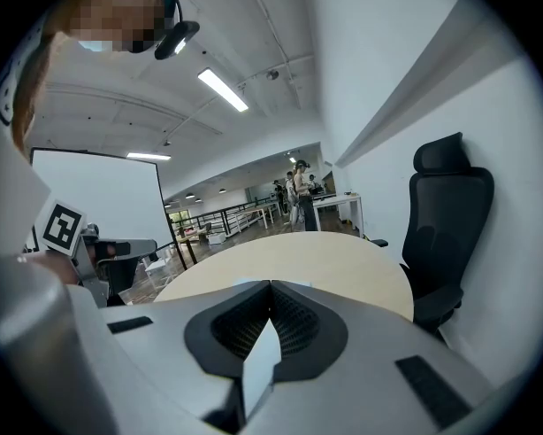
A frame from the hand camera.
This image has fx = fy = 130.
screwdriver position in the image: Not visible.
distance camera to the tabletop at pixel (338, 260): 46 centimetres.
depth of the surface at (340, 166): 256 centimetres.
